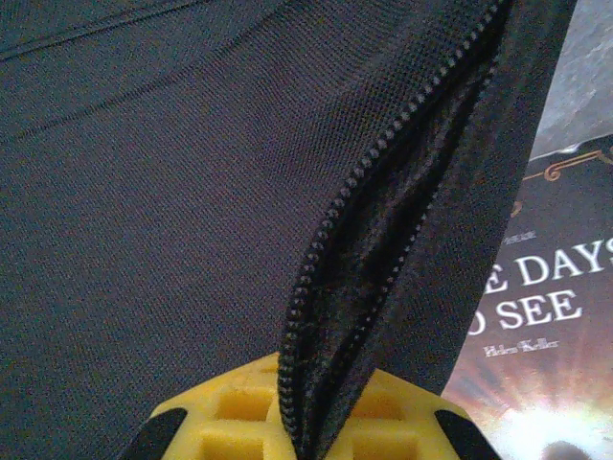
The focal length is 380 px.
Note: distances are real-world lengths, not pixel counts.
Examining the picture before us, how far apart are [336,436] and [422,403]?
0.061 ft

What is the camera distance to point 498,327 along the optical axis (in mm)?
183

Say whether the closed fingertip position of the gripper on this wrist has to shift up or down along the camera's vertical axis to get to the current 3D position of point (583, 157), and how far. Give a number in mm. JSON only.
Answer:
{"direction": "up", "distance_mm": 65}

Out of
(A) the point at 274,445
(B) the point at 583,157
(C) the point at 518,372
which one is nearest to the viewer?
(A) the point at 274,445

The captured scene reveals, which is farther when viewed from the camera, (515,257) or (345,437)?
(515,257)

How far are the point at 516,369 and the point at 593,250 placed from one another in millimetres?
66

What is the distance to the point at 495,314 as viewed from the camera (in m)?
0.18

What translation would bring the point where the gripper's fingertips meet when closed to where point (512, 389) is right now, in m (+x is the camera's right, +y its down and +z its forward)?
(0.100, 0.045, 0.090)

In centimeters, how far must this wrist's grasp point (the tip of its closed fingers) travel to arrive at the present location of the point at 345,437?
3.7

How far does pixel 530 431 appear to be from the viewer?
18.2cm

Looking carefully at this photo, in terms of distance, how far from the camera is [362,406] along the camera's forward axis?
71 millimetres

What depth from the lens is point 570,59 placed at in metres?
0.17

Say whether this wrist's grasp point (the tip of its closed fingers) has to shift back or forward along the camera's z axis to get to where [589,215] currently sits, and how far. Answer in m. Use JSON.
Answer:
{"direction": "forward", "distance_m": 0.068}

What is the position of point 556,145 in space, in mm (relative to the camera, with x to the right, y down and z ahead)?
(118, -39, 178)

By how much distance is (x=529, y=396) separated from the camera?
18.0 centimetres

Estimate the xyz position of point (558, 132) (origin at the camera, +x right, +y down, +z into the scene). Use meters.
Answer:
(0.119, -0.045, 0.177)

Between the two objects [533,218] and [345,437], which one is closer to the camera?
[345,437]

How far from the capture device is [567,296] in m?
0.17

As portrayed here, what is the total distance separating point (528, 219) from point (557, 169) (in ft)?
0.08

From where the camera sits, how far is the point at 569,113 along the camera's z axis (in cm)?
17.5

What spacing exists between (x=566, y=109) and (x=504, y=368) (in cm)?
12.8

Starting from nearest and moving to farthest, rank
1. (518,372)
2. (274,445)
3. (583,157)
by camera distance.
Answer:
(274,445) < (583,157) < (518,372)

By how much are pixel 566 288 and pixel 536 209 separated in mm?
38

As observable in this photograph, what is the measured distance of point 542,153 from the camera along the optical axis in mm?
181

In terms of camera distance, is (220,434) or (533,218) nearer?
(220,434)

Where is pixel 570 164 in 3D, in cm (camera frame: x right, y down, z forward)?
(11.4, -2.7, 16.3)

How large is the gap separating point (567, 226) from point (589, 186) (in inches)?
0.75
